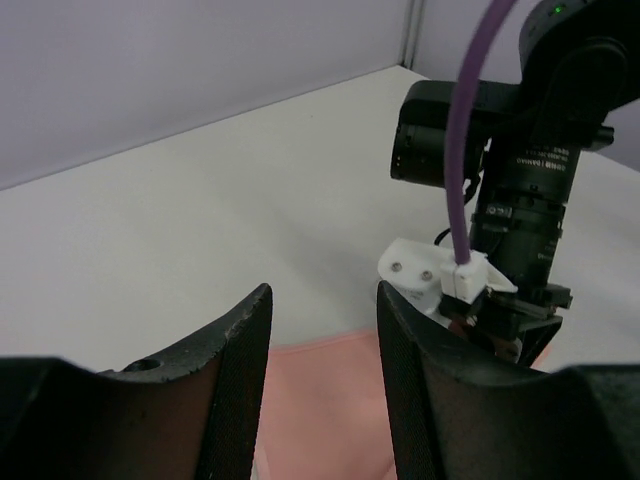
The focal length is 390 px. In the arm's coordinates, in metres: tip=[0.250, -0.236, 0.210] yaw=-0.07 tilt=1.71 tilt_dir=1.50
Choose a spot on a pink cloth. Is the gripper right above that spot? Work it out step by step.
Pink cloth: at (330, 400)
Going straight down, the gripper lands at: (319, 469)
Offset right in the picture: about 0.008 m
Offset up in the picture: about 0.052 m
Picture right, in the arm's axes = (cos(yaw), sin(yaw)) = (cos(-0.07), sin(-0.07)) = (0.998, -0.070)
Picture up, in the arm's axes = (-sin(yaw), cos(yaw)) = (0.070, 0.998)
Move = offset right * picture right + offset up * picture up = 0.008 * (0.998, -0.070) + 0.052 * (0.070, 0.998) = (0.012, 0.051) m
Goal = tip + move = (0.250, -0.236) + (0.012, 0.051) = (0.262, -0.185) m
Length of the move = sqrt(0.012^2 + 0.051^2) = 0.052 m
Lined up (within 0.02 m)? 0.052 >= 0.02, so no
